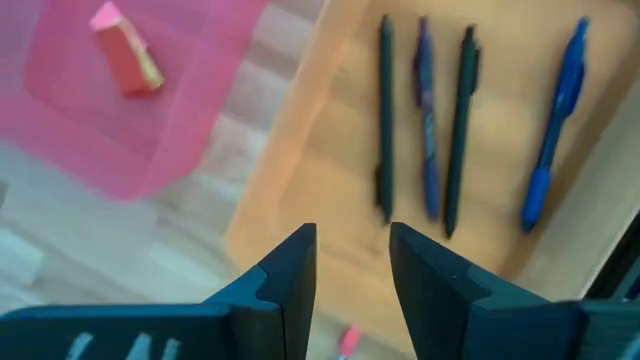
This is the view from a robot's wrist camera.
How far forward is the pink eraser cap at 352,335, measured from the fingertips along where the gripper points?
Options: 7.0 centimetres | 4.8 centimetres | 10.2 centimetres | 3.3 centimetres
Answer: 10.2 centimetres
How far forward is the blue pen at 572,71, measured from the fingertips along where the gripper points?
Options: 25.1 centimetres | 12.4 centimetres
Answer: 12.4 centimetres
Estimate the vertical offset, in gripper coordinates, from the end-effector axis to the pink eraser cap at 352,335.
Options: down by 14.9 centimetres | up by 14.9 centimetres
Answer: down by 14.9 centimetres
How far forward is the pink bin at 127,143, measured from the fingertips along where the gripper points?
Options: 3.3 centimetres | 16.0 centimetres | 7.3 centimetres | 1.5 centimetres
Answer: 16.0 centimetres
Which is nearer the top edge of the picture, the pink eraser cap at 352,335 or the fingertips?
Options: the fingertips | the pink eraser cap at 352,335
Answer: the fingertips
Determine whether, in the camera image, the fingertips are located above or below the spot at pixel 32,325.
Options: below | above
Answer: above
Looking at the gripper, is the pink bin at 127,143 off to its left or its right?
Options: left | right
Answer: left
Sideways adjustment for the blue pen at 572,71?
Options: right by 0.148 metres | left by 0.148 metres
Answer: right by 0.148 metres
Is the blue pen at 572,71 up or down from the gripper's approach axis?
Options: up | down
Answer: up
